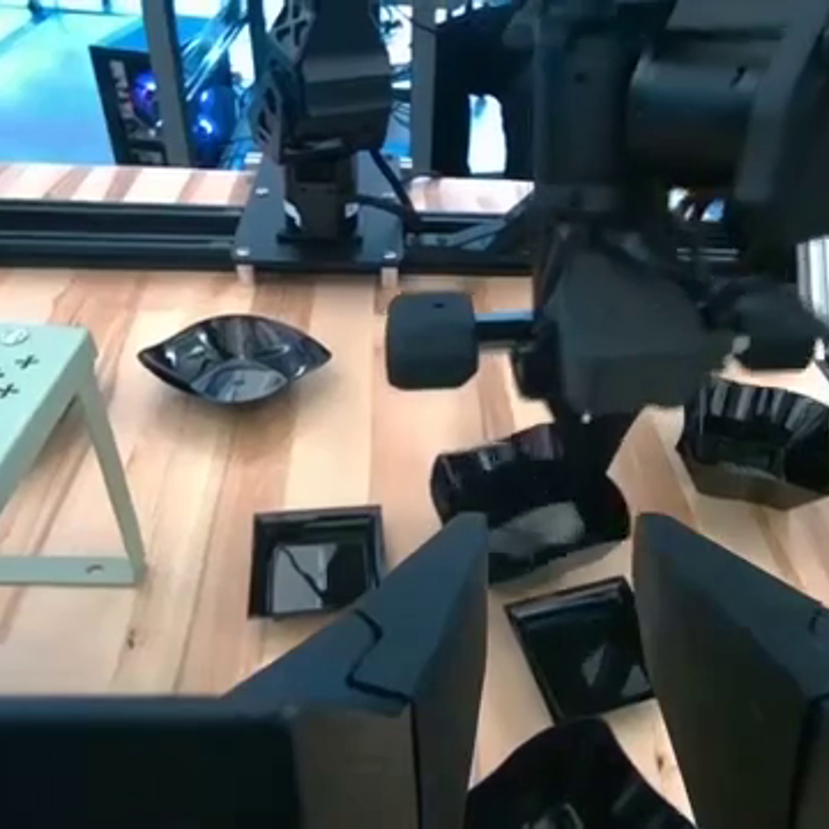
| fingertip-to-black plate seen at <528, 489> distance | 25 centimeters |
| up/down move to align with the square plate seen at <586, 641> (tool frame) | Down 15 centimeters |
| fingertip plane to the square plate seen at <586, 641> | 19 centimeters |
